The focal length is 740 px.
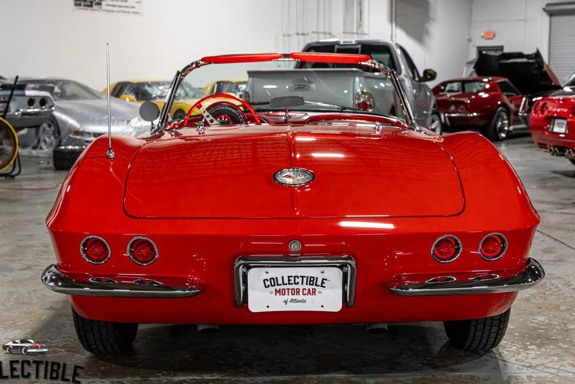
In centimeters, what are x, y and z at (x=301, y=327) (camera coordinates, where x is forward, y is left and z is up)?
(304, -6, -56)

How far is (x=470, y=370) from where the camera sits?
259 cm

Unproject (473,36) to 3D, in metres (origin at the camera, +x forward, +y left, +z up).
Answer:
(22.65, -5.69, 4.76)

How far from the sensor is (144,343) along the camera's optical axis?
9.46 ft

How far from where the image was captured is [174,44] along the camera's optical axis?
14.6 metres

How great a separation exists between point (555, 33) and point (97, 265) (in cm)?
2148

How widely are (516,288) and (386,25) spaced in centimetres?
1788

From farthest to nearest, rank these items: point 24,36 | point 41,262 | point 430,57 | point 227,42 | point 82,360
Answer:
point 430,57 → point 227,42 → point 24,36 → point 41,262 → point 82,360

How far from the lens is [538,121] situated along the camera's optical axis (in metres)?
7.85

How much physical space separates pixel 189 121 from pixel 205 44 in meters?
12.1

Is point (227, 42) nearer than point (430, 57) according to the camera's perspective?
Yes

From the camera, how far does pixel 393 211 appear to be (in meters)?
2.26

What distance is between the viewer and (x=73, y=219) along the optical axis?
2.28 meters

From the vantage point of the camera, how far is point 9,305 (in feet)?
11.3

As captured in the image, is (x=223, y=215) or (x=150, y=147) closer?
(x=223, y=215)

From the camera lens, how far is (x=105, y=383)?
2469 millimetres

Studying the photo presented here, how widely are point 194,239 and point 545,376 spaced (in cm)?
131

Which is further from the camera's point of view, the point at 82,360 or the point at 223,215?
the point at 82,360

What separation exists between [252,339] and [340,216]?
34.8 inches

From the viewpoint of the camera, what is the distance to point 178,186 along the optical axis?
2.36 metres

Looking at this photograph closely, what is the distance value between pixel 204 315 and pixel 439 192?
830mm

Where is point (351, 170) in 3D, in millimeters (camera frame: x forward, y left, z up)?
(2415, -210, 71)

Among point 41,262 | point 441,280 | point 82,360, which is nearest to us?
point 441,280
